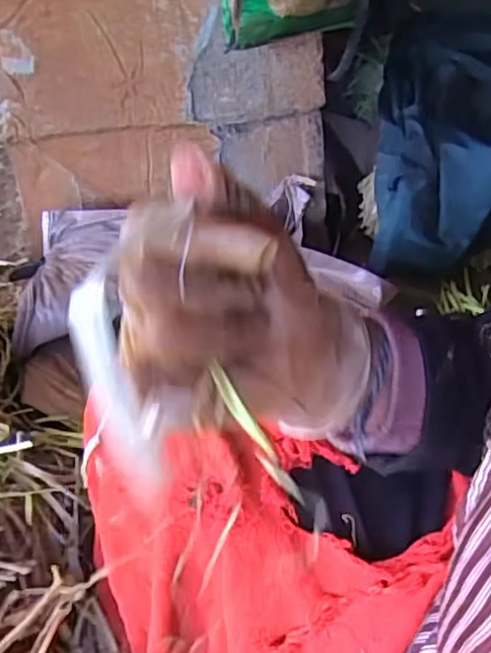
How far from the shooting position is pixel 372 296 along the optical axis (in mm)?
881

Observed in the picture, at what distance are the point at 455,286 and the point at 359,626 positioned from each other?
736 mm

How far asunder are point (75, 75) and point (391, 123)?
17.21 inches

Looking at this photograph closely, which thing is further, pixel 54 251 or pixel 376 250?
pixel 376 250

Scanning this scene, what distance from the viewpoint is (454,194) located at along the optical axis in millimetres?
926

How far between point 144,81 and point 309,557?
2.279ft

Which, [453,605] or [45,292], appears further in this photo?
[45,292]

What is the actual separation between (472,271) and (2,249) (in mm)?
981

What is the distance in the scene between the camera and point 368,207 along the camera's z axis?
1.071 metres

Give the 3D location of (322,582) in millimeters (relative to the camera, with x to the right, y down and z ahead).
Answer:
(49, 161, 412)

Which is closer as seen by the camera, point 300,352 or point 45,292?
point 300,352

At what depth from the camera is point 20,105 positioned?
2.901 ft

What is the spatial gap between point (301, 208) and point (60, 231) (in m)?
0.362

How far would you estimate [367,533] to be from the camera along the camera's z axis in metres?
0.422

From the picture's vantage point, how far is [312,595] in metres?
0.412

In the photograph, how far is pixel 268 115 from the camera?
953 mm

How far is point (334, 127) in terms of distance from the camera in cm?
121.1

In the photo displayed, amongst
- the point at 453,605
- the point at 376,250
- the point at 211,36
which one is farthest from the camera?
the point at 376,250

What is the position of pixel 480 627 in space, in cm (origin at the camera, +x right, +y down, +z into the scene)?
(8.4, 10.7, 23.1)

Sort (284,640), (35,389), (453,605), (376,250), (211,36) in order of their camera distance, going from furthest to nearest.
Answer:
(376,250)
(211,36)
(35,389)
(284,640)
(453,605)

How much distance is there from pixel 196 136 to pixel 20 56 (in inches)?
9.56

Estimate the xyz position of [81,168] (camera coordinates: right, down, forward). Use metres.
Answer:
(-0.230, -0.222, 0.956)

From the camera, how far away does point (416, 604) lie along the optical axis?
383 mm
